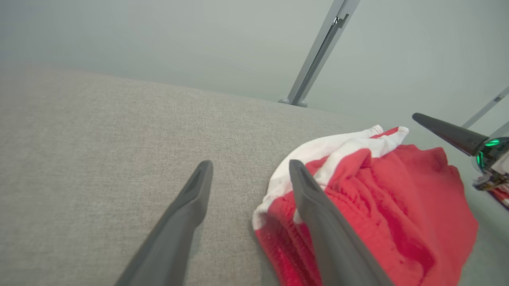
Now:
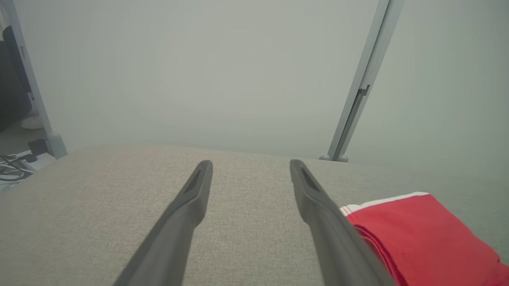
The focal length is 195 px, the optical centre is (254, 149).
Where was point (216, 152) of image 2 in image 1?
[134, 81]
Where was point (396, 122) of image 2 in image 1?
[363, 66]
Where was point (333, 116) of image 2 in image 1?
[301, 49]
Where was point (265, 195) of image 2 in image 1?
[215, 158]
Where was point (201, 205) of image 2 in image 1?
on the gripper
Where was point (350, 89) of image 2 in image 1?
[327, 15]
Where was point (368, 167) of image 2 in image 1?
[341, 117]
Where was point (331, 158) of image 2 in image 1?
[290, 102]
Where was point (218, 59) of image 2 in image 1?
out of view
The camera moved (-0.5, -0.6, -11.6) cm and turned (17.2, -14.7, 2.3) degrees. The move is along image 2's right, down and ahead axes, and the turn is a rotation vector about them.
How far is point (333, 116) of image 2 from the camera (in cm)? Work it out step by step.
Same point in image 1: (301, 49)
Lens distortion: small
With the camera's turn undone = (301, 49) rotated by (-17.2, 14.7, -2.3) degrees = (348, 107)
Shift in x = 348 − 333 = 15 px
Pixels from centre = 348 − 254 = 94 px
Depth = (focal length × move right − pixels from centre × move ahead) / shift = (195 × (-0.5) − 94 × (-11.6)) / 15 = (-97.5 − (-1090.4)) / 15 = 992.9 / 15 = 66.2 cm
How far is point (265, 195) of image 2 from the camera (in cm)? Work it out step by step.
Same point in image 1: (215, 158)
Lens distortion: small
With the camera's turn undone = (215, 158) rotated by (-17.2, 14.7, -2.3) degrees = (267, 220)
Shift in y = 220 − 195 = 25 px
Pixels from centre = 220 − 149 = 71 px
Depth = (focal length × move down − pixels from centre × move ahead) / shift = (195 × (-0.6) − 71 × (-11.6)) / 25 = (-117 − (-823.6)) / 25 = 706.6 / 25 = 28.3 cm
